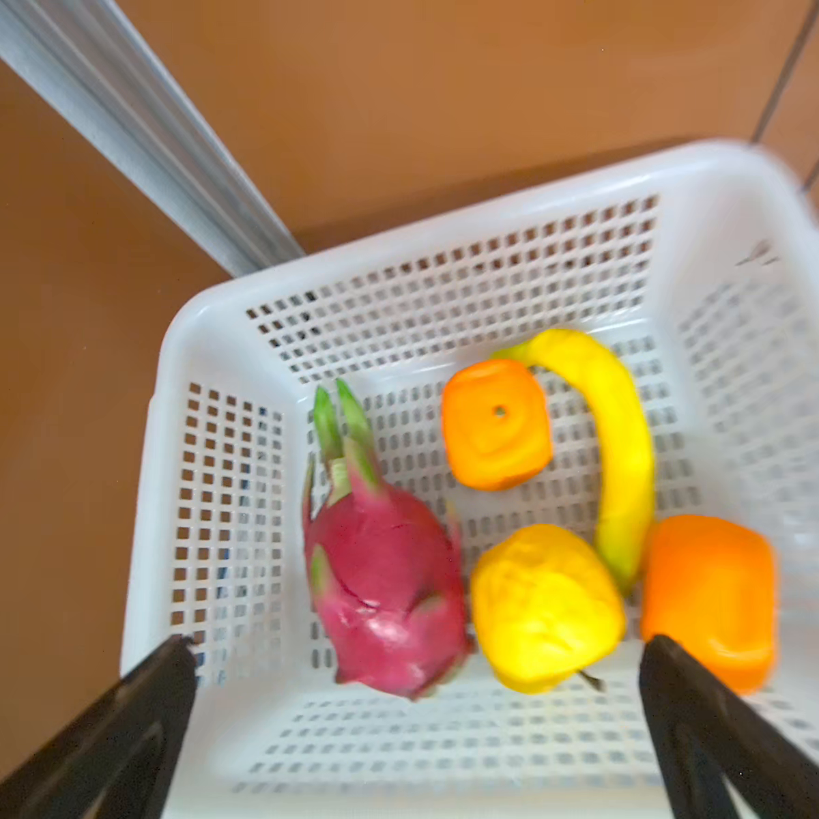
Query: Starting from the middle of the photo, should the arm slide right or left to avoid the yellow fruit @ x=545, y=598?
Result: Left
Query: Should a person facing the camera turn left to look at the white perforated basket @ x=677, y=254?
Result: Yes
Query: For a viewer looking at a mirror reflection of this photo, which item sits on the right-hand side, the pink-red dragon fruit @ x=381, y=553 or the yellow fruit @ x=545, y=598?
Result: The pink-red dragon fruit
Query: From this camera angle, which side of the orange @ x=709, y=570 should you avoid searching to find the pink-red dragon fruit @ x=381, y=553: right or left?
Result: Right
